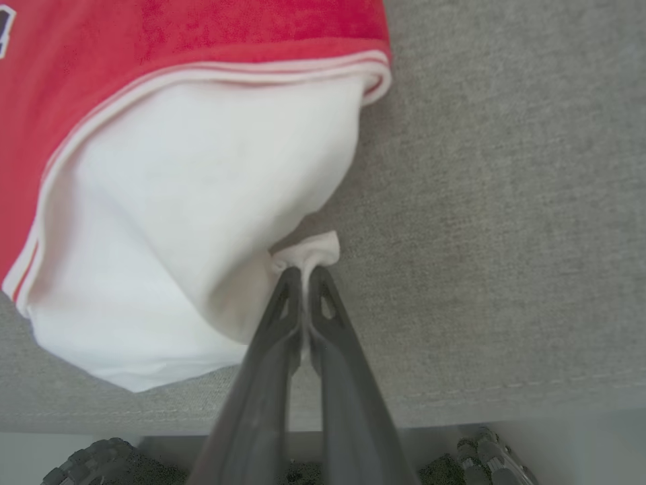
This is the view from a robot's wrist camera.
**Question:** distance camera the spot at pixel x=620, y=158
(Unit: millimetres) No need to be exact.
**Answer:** About 82 mm

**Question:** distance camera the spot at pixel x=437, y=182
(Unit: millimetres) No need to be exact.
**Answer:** About 91 mm

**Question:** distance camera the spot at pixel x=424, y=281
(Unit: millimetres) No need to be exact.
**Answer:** About 97 mm

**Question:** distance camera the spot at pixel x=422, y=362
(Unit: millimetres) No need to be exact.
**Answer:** About 104 mm

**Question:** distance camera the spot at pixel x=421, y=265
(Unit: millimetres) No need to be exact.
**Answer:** About 96 mm

